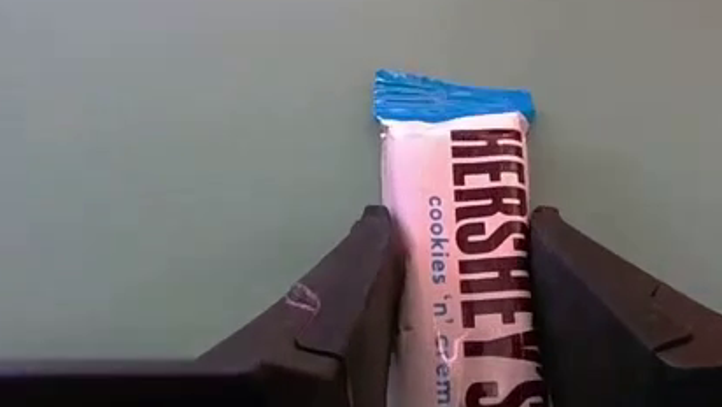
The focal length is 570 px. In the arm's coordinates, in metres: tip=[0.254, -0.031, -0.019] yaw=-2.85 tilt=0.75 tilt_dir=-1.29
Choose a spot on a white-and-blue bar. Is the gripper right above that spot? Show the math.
White-and-blue bar: at (475, 279)
Going straight down, the gripper lands at: (471, 246)
Gap right in the image ≈ 0.001 m
Gap up in the image ≈ -0.007 m
Image right, in the arm's axes = (cos(yaw), sin(yaw)) = (cos(-2.85), sin(-2.85)) = (-0.958, -0.287)
Image up, in the arm's axes = (-sin(yaw), cos(yaw)) = (0.287, -0.958)
Move = gap right × image right + gap up × image up = 0.001 × (-0.958, -0.287) + (-0.007) × (0.287, -0.958) = (-0.003, 0.006) m
Target = tip + move = (0.254, -0.031) + (-0.003, 0.006) = (0.251, -0.025) m
Distance to move = √((-0.003)² + 0.006²) = 0.007 m
Lined up (within 0.02 m)? 0.007 < 0.02, so yes
